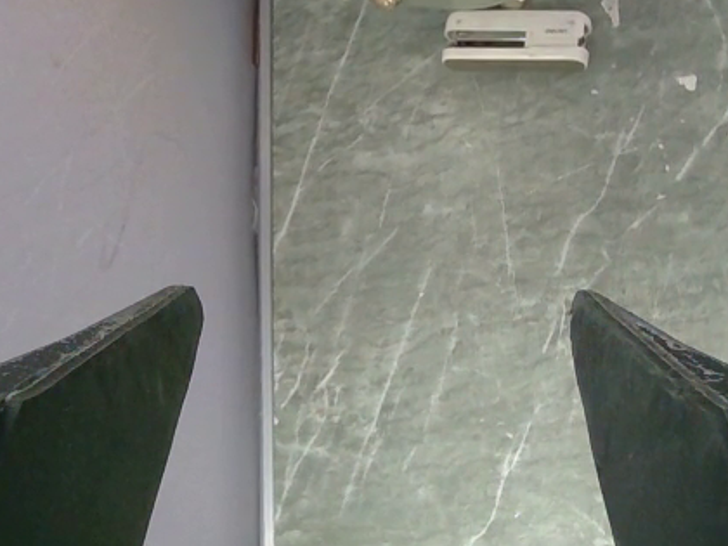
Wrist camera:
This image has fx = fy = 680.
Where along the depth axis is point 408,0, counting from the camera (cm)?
49.2
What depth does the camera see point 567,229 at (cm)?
47.5
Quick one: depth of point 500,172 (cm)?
49.4
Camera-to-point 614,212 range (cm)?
46.3
